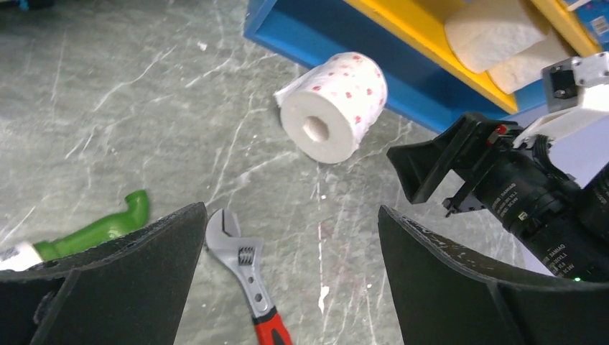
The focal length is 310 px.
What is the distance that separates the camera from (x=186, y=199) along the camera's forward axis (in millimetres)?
336

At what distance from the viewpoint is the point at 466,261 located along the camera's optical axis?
0.271 ft

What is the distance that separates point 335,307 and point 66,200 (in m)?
0.32

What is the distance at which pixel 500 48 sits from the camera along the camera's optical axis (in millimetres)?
460

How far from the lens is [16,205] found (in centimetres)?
25.7

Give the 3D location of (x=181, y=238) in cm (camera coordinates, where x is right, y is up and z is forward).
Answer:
(-4.7, -2.5, 11.8)

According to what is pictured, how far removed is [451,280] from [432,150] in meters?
0.24

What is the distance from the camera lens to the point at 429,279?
0.09m

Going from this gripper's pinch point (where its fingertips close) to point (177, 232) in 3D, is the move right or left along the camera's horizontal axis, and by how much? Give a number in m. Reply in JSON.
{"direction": "left", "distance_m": 0.041}

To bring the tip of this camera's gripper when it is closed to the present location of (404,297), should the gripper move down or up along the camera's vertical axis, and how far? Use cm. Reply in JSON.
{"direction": "down", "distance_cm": 2.7}

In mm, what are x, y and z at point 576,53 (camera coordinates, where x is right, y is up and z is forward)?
(414, 183, 466)

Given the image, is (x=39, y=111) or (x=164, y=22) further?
(x=164, y=22)

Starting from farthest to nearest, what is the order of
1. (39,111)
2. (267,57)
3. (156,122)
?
(267,57) → (156,122) → (39,111)

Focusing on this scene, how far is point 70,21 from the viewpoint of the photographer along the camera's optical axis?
12.71 inches

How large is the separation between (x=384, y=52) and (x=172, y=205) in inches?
20.05

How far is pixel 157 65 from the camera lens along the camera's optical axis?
363 millimetres

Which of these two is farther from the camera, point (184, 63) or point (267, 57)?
point (267, 57)

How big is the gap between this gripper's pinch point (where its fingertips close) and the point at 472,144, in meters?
0.19

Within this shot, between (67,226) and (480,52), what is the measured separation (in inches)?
22.50

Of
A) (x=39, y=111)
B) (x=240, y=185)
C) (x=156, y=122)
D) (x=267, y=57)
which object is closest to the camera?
(x=39, y=111)

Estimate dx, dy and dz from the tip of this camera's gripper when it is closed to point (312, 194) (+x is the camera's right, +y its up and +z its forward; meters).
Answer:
(0.018, -0.010, 0.284)

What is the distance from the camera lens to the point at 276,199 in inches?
15.73

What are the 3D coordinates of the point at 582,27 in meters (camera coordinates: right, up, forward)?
(0.396, 0.209, 0.437)

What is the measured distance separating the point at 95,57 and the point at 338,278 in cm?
38.8

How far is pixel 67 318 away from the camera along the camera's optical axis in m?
0.06

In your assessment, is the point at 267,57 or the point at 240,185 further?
the point at 267,57

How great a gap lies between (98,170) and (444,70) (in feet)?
2.46
